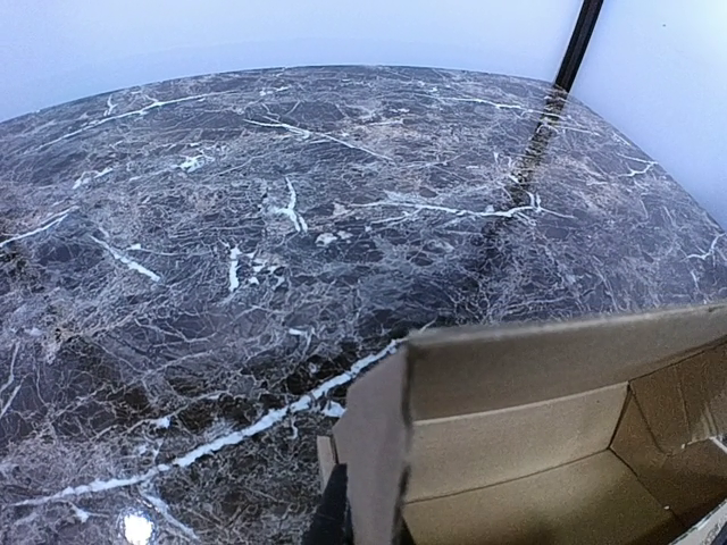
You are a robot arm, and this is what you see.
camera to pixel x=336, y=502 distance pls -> Looks like 7.2cm.
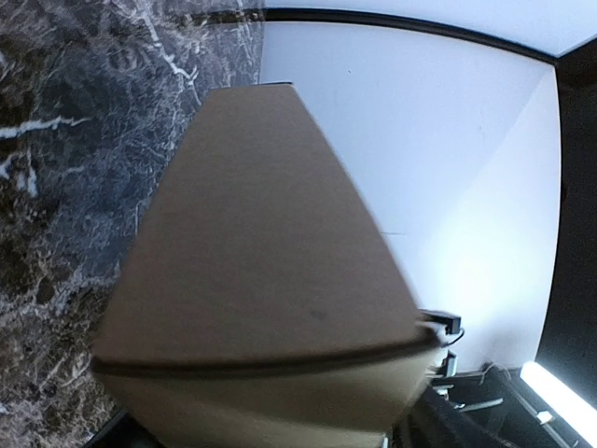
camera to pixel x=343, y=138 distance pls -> Looks like 79.7cm.
